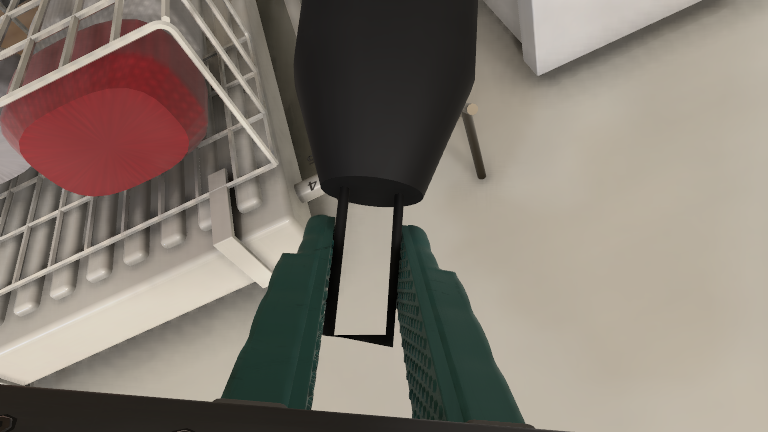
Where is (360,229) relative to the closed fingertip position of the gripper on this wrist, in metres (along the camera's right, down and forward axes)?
(-0.013, -0.001, 0.230)

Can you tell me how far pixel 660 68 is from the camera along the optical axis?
0.433 meters

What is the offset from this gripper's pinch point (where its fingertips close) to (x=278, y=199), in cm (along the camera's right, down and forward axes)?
(-7.2, -2.6, 16.1)

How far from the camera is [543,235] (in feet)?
1.241

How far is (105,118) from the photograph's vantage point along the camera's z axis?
0.326 m

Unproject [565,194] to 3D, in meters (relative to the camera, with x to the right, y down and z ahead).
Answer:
(0.148, -0.018, 0.392)

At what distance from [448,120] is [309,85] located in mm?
56

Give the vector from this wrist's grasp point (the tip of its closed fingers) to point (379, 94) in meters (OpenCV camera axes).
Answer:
(0.007, -0.058, -0.030)

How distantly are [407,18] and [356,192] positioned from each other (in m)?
0.069

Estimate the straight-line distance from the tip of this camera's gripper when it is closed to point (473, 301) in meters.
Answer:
0.183

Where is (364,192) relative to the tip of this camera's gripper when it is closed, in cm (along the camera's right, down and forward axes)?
(0.1, -2.3, -1.3)

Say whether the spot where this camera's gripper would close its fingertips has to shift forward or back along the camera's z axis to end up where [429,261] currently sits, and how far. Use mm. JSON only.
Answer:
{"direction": "back", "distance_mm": 39}

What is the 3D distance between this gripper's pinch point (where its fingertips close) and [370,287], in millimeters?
199

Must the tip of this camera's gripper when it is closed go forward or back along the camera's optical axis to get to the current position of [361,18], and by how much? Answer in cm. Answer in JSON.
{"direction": "back", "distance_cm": 3.1}

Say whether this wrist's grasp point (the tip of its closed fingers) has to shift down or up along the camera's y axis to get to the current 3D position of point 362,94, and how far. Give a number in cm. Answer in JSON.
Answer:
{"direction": "up", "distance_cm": 5.8}

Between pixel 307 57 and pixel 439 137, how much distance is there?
59 millimetres

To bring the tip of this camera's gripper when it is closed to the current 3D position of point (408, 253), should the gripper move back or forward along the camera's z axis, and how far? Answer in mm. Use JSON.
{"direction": "back", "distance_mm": 34}

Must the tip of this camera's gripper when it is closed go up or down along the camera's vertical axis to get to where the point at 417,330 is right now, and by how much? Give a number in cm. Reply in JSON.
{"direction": "down", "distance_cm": 1.9}

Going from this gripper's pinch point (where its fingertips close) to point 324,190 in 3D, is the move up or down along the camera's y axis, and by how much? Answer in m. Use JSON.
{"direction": "up", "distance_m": 0.023}

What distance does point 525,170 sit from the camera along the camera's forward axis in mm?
418
